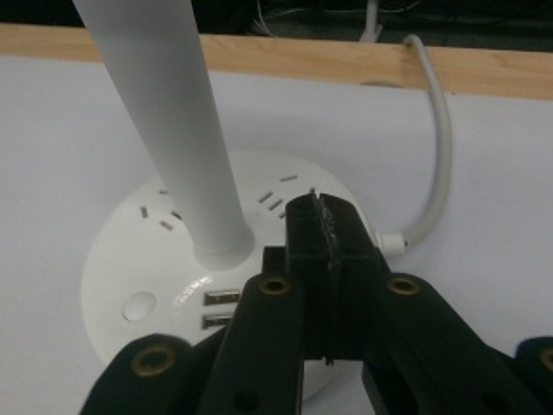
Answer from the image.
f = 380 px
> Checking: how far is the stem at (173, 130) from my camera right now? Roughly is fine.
10 cm
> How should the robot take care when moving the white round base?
Move it gently and avoid pulling on the cord attached to its side.
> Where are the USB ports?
They are on the round white base, next to the foot of the white post.
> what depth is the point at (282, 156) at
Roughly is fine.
18 cm
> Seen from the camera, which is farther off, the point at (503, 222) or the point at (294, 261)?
the point at (503, 222)
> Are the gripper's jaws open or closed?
Closed
